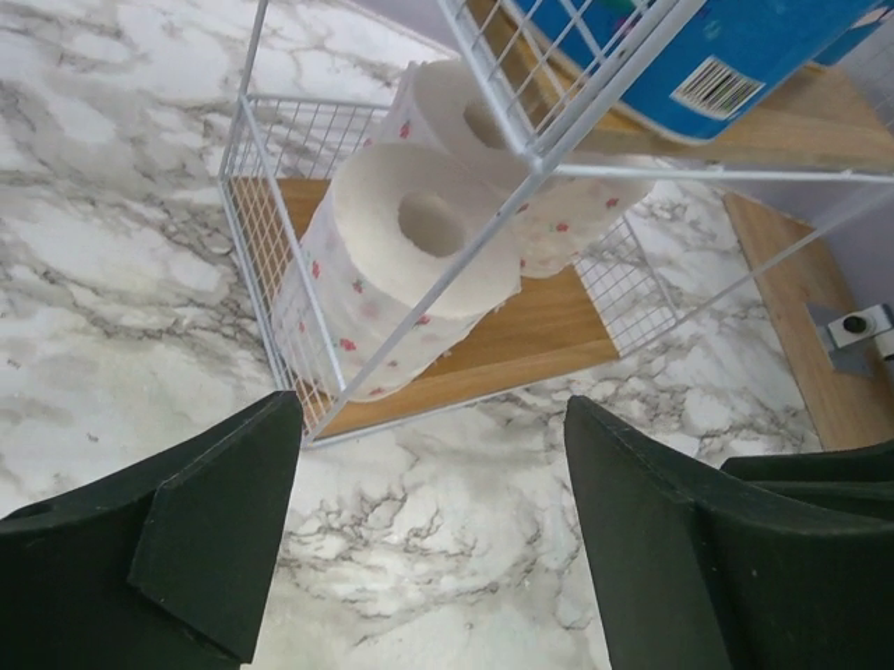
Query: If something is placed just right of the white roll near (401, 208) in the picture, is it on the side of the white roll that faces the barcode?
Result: Yes.
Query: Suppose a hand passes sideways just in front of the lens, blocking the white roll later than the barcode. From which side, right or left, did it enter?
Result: Right.
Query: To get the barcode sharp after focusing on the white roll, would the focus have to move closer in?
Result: Yes.
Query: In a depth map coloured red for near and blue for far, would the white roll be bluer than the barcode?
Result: Yes.
